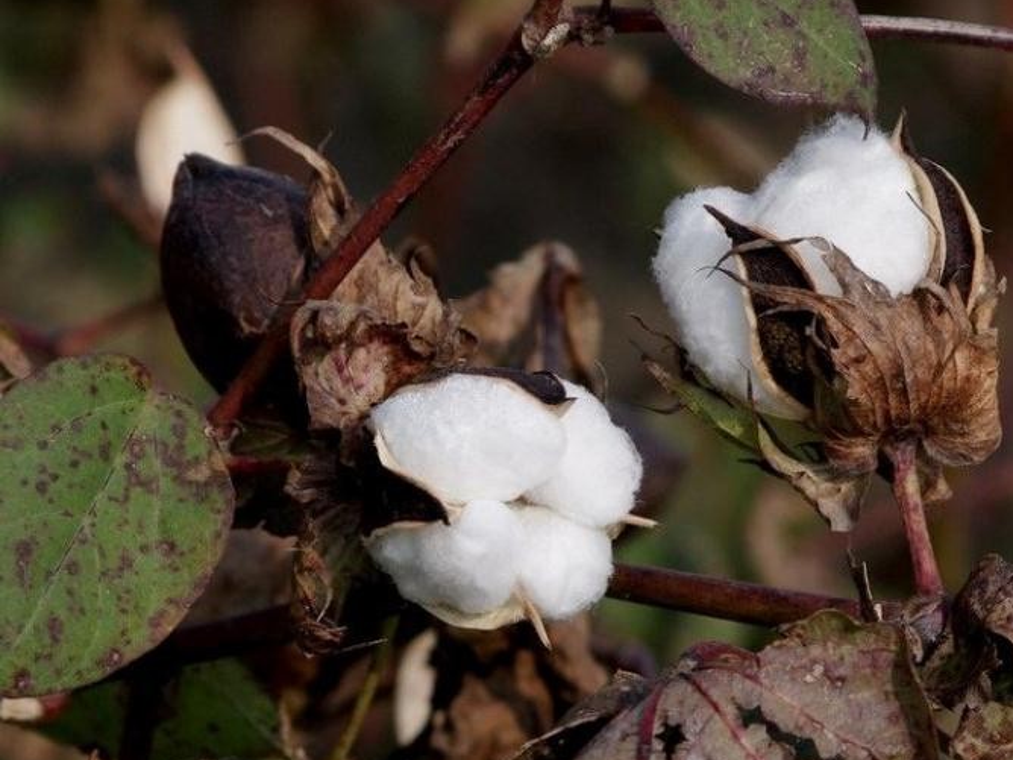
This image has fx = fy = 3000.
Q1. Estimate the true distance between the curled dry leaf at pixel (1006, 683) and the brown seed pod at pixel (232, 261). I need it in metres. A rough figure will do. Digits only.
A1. 0.15

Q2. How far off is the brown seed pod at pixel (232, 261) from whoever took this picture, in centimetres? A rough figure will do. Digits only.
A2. 51

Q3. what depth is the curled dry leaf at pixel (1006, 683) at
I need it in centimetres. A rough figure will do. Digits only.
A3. 47

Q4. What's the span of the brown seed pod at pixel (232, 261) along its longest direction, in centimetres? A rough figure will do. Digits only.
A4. 4

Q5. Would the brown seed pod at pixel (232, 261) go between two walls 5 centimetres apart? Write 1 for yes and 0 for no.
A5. 1

